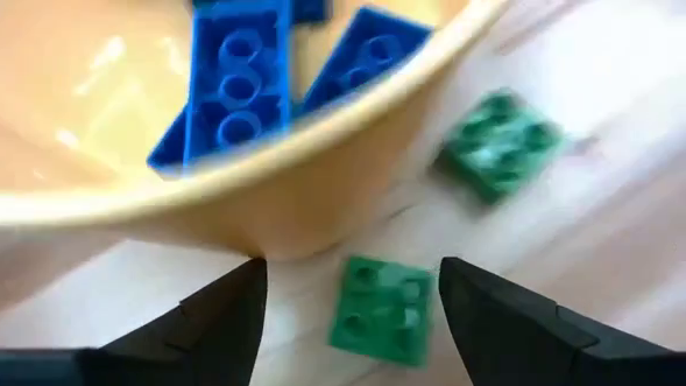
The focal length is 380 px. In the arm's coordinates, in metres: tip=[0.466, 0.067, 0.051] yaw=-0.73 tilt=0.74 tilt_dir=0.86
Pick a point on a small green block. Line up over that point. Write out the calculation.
Small green block: at (381, 324)
Spot straight below the gripper: (347, 292)
Gap right in the image ≈ 0.011 m
Gap up in the image ≈ -0.010 m
Image right, in the arm's axes = (cos(yaw), sin(yaw)) = (cos(-0.73), sin(-0.73)) = (0.745, -0.667)
Image up, in the arm's axes = (-sin(yaw), cos(yaw)) = (0.667, 0.745)
Move = gap right × image right + gap up × image up = 0.011 × (0.745, -0.667) + (-0.010) × (0.667, 0.745) = (0.002, -0.015) m
New position = tip + move = (0.466, 0.067) + (0.002, -0.015) = (0.468, 0.052) m
Distance to move = √(0.002² + (-0.015)²) = 0.015 m
Lined up already (within 0.02 m)? 0.015 < 0.02, so yes
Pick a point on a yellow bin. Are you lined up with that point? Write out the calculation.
Yellow bin: at (65, 70)
Spot straight below the gripper: (347, 292)
Gap right in the image ≈ -0.135 m
Gap up in the image ≈ 0.113 m
Image right, in the arm's axes = (cos(yaw), sin(yaw)) = (cos(-0.73), sin(-0.73)) = (0.745, -0.667)
Image up, in the arm's axes = (-sin(yaw), cos(yaw)) = (0.667, 0.745)
Move = gap right × image right + gap up × image up = -0.135 × (0.745, -0.667) + 0.113 × (0.667, 0.745) = (-0.025, 0.174) m
New position = tip + move = (0.466, 0.067) + (-0.025, 0.174) = (0.441, 0.241) m
Distance to move = √((-0.025)² + 0.174²) = 0.176 m
Lined up (within 0.02 m)? 0.176 ≥ 0.02, so no
